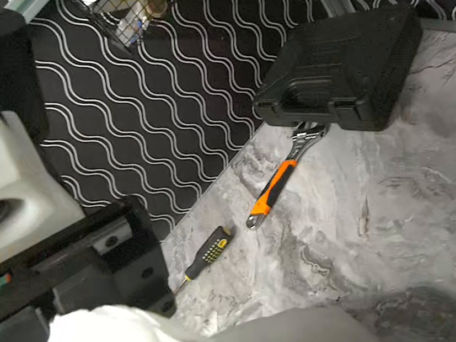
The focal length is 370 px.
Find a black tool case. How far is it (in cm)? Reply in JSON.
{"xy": [341, 67], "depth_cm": 55.4}
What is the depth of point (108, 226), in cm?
16.8
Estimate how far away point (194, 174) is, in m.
0.729
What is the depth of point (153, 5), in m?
0.442
